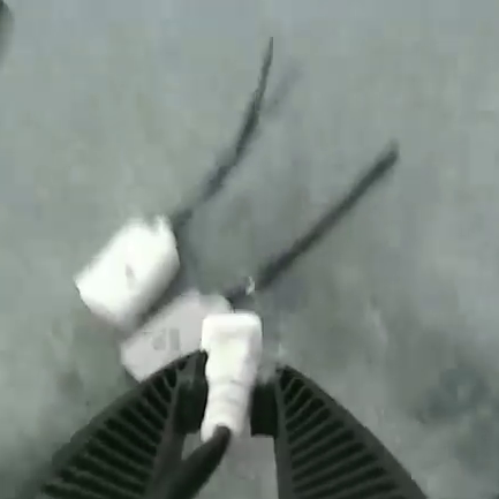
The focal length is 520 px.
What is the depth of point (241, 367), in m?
0.12
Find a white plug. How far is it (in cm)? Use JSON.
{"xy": [120, 285], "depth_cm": 25.8}
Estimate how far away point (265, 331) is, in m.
0.27
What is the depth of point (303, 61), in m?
0.32
